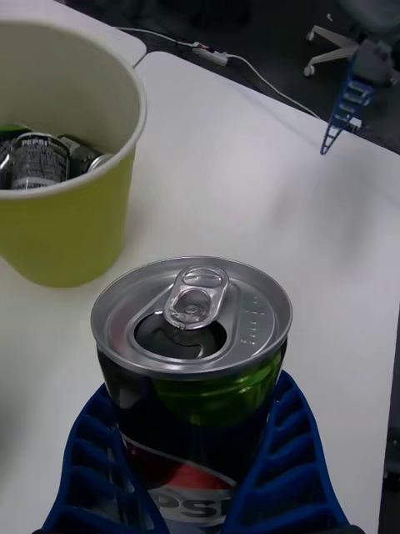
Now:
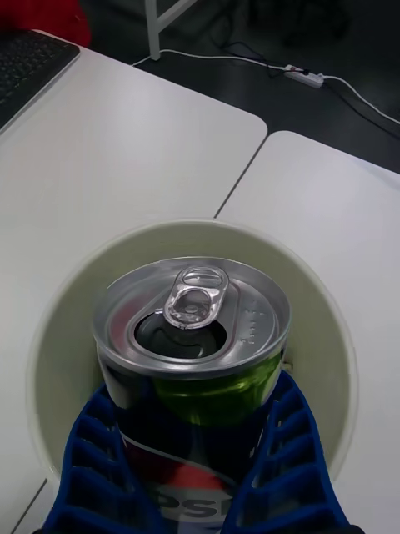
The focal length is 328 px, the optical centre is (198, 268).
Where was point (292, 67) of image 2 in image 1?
[198, 44]
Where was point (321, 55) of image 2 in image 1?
[225, 36]
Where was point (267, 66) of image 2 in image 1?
[176, 42]
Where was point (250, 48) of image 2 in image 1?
[159, 24]
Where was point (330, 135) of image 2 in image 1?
hidden
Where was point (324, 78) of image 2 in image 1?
[228, 57]
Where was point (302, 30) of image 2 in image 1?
[208, 12]
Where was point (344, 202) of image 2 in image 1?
[208, 107]
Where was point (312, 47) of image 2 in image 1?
[218, 28]
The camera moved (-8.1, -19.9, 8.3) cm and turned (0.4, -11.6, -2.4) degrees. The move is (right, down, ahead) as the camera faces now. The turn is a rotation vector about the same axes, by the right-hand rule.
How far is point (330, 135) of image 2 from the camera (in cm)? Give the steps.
In image 1: hidden, so can't triangulate
Depth ≈ 174.7 cm
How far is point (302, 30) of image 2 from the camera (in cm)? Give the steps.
In image 1: (208, 12)
Lens distortion: small
Corrected for the turn = (208, 12) rotated by (-0.4, 11.6, 2.4) degrees = (287, 10)
Parallax in y = 10 - 30 = -20 px
Pixels from centre = 10 - 268 = -258 px
Depth = (focal length * move down - pixels from centre * move ahead) / parallax = (328 * (-19.9) - (-258) * 8.3) / (-20) = (-6527.2 - (-2141.4)) / (-20) = -4385.8 / (-20) = 219.3 cm
